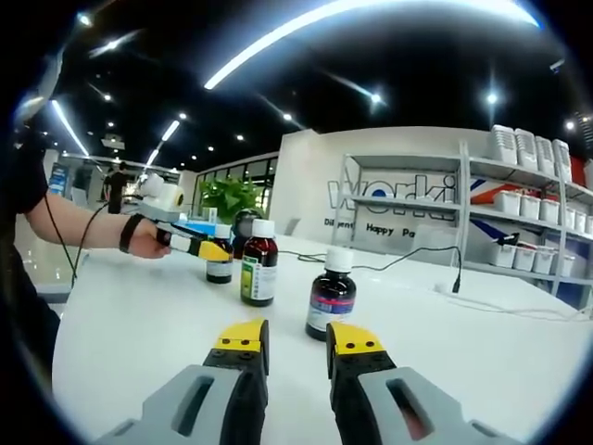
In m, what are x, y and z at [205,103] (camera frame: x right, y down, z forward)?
(-1.775, -2.232, 2.626)

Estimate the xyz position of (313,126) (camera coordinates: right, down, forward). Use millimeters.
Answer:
(154, -1850, 3205)

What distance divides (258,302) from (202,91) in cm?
348.6

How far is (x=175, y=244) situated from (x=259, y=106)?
131.16 inches

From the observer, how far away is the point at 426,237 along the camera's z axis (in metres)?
1.569

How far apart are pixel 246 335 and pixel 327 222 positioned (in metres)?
3.059

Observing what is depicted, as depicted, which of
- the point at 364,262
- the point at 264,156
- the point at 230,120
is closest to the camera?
the point at 364,262

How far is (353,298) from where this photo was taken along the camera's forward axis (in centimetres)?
18.9

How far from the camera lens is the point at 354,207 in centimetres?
282.2

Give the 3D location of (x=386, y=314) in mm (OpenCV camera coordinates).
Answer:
(126, 132, 263)

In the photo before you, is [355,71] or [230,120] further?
[230,120]

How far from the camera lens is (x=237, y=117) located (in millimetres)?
3147

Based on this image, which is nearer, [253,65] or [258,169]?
[253,65]

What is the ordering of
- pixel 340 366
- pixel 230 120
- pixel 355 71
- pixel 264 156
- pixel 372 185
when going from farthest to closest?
pixel 264 156 > pixel 230 120 > pixel 372 185 > pixel 355 71 > pixel 340 366

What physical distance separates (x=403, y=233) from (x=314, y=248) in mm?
1977

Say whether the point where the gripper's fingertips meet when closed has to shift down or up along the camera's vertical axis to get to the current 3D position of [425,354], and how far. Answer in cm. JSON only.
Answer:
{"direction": "down", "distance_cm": 8.3}

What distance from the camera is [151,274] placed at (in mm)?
269

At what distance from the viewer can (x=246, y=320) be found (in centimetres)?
21.2

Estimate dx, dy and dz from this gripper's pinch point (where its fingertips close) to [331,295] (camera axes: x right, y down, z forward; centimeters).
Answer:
(1.4, 1.0, 5.6)

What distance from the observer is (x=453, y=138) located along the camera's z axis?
1862 mm

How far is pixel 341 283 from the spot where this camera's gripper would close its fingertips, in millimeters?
66

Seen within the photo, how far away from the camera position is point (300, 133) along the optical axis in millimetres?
3461

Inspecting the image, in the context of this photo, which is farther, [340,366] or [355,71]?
[355,71]

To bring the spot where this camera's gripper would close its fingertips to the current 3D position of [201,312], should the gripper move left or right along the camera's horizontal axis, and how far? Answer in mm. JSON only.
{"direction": "left", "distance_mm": 140}

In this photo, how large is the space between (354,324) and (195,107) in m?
4.024

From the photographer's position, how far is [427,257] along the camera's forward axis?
4.979ft

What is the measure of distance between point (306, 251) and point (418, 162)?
2.102 meters
